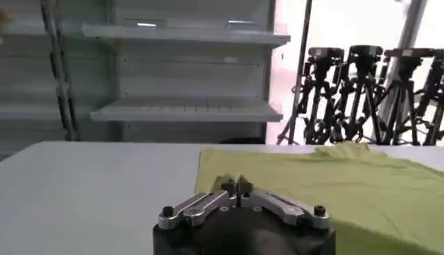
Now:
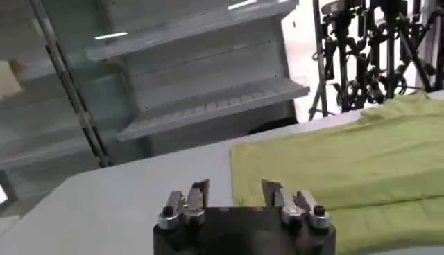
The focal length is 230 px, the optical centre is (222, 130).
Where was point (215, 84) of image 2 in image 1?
[199, 90]
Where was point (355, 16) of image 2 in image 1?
[334, 65]
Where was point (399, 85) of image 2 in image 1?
[357, 133]
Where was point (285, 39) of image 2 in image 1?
[272, 67]
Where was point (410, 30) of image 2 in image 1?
[375, 89]
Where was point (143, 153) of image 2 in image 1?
[112, 137]
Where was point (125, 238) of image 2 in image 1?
[91, 207]
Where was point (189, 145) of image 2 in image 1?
[159, 140]
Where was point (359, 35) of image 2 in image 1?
[333, 82]
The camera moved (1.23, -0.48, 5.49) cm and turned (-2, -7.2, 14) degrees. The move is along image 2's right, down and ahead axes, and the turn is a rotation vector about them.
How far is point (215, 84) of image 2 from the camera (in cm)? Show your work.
In image 1: (199, 90)
Lens distortion: small
Without the rotation = (199, 90) rotated by (2, 7.2, -14) degrees = (218, 85)
Disparity in x = 218 - 215 = 3 px, too small to triangulate
Depth by eye ≈ 134.8 cm
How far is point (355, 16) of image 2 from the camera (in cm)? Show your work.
In image 1: (334, 65)
Lens distortion: small
Without the rotation = (334, 65) rotated by (2, 7.2, -14) degrees = (351, 20)
Disparity in x = 351 - 355 = -4 px, too small to triangulate
Depth by eye ≈ 102.3 cm
